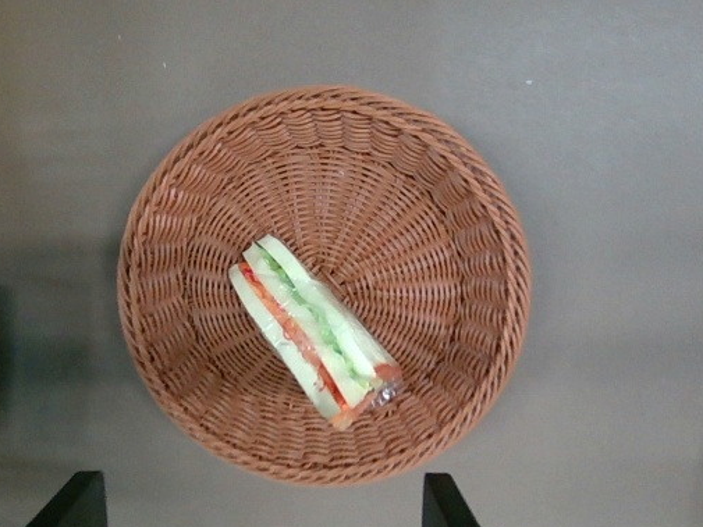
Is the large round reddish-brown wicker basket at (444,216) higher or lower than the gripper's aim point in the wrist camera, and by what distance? up: 0.079 metres
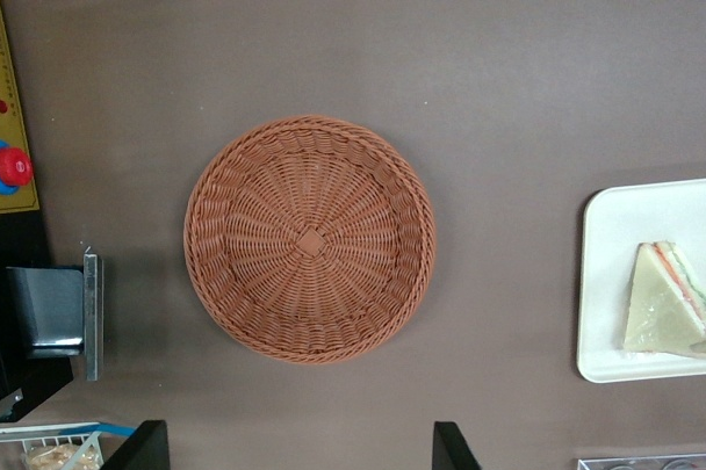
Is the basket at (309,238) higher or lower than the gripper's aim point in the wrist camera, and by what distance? up: 0.042 metres
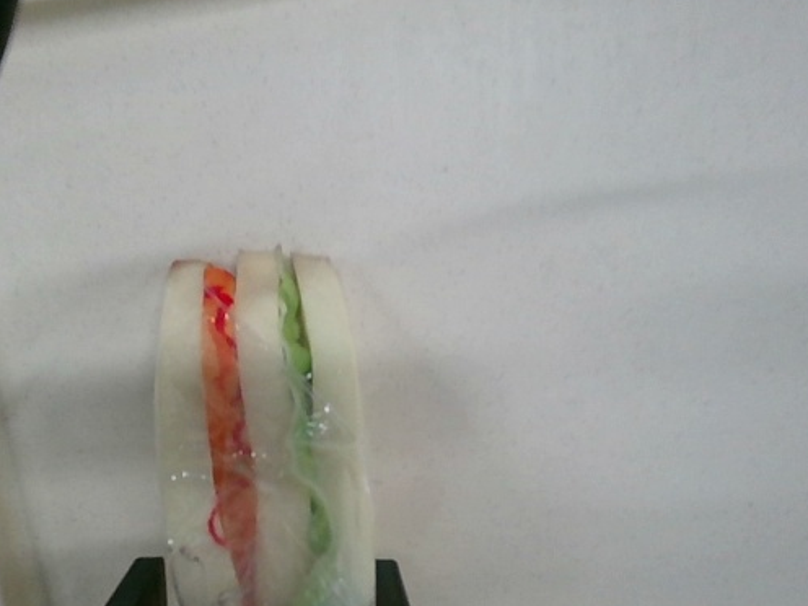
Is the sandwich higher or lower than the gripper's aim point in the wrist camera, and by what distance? up: 0.036 metres
